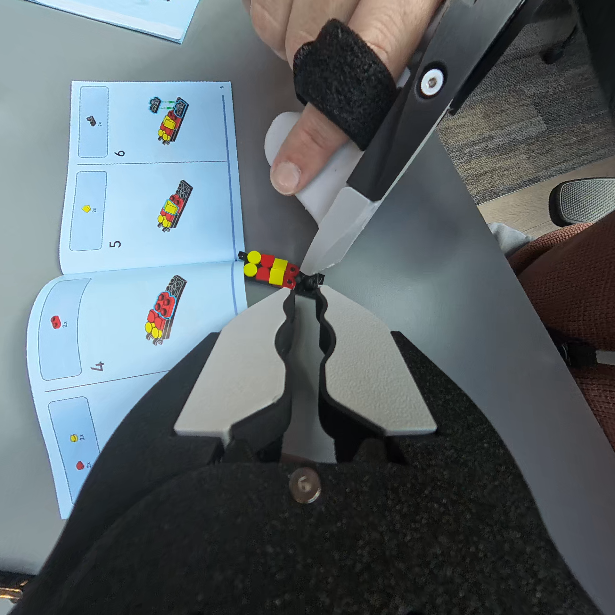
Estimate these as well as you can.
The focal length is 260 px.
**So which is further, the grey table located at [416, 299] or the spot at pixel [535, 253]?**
The spot at pixel [535, 253]

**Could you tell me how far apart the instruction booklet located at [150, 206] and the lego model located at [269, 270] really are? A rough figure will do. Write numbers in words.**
Nine centimetres

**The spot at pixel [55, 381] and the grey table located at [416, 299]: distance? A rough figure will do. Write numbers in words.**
Twenty centimetres

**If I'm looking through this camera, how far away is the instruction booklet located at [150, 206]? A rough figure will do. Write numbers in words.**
Sixteen centimetres

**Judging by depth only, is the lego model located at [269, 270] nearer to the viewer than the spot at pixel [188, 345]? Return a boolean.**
False

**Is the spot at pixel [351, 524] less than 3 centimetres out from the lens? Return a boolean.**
False

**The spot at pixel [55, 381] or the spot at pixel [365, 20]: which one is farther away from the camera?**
The spot at pixel [55, 381]

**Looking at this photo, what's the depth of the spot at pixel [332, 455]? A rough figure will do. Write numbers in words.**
Fifteen centimetres

